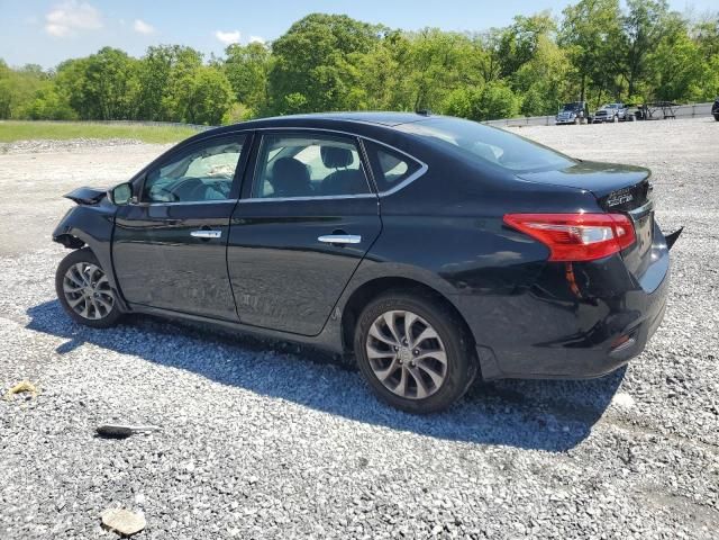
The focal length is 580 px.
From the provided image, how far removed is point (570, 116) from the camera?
48.5 m

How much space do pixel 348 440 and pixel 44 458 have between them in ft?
5.32

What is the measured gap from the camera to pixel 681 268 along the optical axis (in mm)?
5805

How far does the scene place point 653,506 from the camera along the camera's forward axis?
8.27 feet

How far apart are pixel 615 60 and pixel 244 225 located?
7564cm

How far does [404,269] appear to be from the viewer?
3123 mm

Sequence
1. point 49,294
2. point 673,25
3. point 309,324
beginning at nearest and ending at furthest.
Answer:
point 309,324 → point 49,294 → point 673,25

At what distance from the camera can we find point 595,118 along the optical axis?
48.8 metres

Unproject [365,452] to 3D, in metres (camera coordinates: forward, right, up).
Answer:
(3.02, 0.03, -0.95)

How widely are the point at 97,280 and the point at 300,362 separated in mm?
1968

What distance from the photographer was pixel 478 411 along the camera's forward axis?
3.37 meters

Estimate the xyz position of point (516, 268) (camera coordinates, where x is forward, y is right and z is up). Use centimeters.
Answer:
(285, 77, 1)

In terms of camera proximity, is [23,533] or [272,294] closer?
[23,533]

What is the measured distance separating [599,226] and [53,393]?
3.46 meters

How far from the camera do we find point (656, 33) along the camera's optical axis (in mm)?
66625

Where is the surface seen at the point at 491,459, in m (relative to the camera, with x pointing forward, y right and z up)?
(2.92, 0.66, -0.95)

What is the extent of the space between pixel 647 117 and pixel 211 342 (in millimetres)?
52999

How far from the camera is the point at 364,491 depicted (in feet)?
8.92

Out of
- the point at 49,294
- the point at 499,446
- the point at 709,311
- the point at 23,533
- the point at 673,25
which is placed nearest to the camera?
the point at 23,533

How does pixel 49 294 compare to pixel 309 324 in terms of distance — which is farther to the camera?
pixel 49 294

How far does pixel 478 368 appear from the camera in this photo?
3186 mm

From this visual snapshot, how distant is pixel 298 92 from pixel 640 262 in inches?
3120

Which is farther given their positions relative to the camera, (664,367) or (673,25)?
(673,25)
